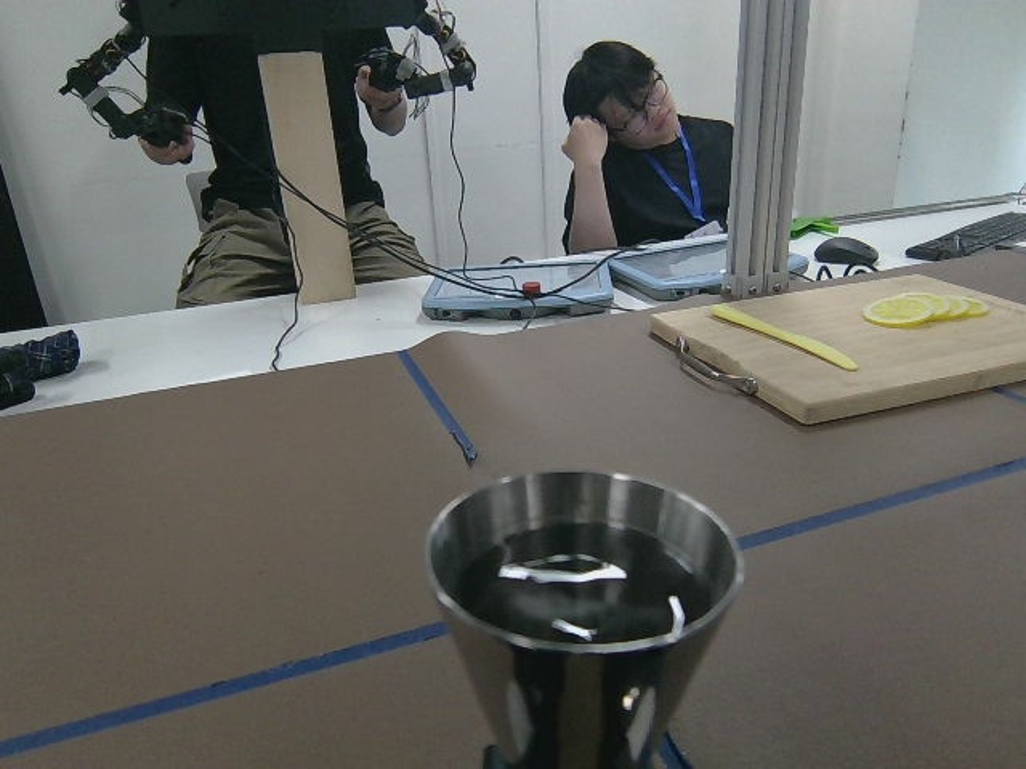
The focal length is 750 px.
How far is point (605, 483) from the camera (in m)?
0.24
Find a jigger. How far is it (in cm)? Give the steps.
Location: (565, 696)
Opposite edges: (446, 620), (719, 620)
Size in the image = 719 - 446 = 273 px
True size ≈ 6.8 cm
Distance from the camera = focal length × true size / size in the image = 750 × 6.8 / 273 = 18.7 cm
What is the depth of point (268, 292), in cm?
146.8
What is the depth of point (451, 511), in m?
0.22
